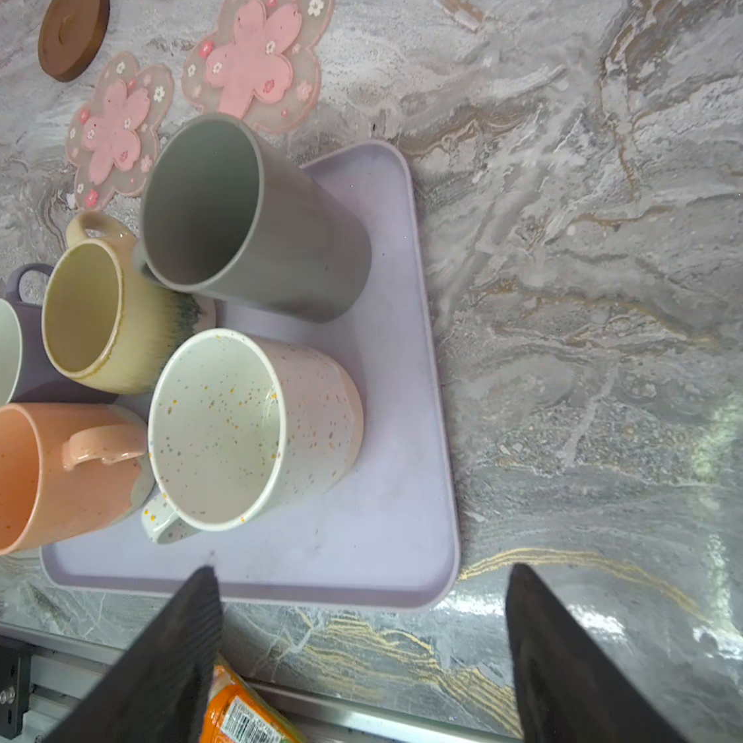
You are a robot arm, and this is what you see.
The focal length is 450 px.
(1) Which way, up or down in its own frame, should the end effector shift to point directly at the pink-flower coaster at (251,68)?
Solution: Go up.
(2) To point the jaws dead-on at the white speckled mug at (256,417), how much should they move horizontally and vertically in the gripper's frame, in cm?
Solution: Go 7 centimetres to the left and 9 centimetres down.
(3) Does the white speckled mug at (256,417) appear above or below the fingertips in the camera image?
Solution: The white speckled mug at (256,417) appears above the fingertips in the camera image.
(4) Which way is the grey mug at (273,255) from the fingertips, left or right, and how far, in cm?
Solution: About 4 centimetres to the left, I think.
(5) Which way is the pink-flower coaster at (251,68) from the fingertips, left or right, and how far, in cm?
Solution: About 8 centimetres to the left, I think.
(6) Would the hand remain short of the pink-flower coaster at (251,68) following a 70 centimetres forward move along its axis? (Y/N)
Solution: N
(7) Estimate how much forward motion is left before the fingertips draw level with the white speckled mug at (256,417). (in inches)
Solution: 7 inches.
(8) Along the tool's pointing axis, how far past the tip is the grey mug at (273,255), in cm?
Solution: Still 14 centimetres.
